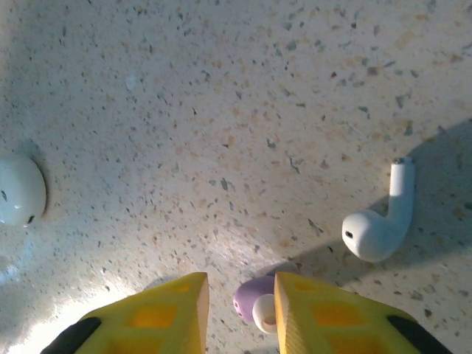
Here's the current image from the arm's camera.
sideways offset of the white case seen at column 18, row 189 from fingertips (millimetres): left 137
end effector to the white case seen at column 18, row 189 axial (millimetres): 87
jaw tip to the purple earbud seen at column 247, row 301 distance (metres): 0.017
